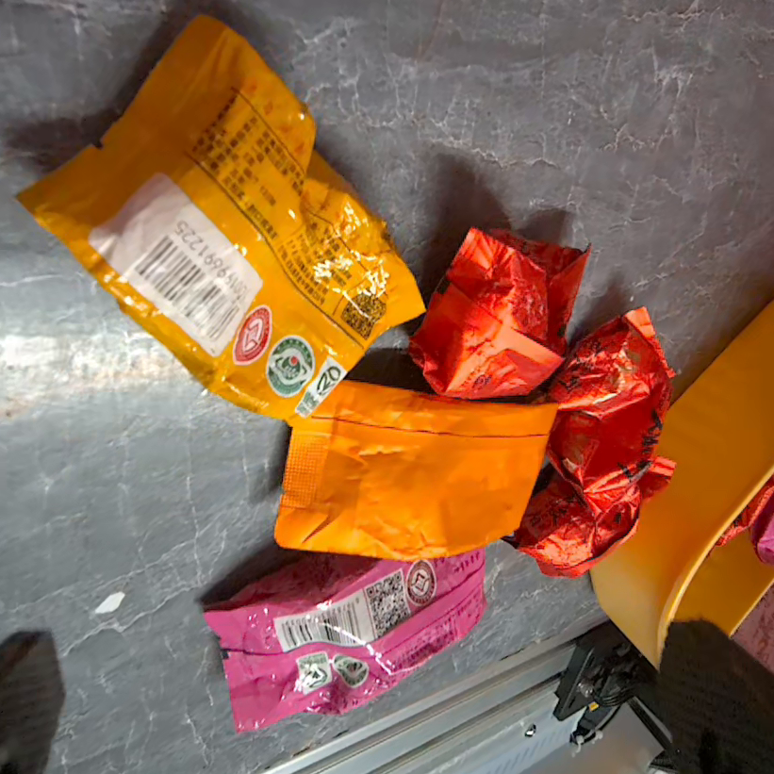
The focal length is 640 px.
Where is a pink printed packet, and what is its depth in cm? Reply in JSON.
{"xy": [334, 625], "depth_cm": 21.6}
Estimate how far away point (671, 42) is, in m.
0.250
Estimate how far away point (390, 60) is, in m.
0.179
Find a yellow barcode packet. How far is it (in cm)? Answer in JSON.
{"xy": [233, 244], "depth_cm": 13.5}
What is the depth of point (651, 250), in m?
0.301
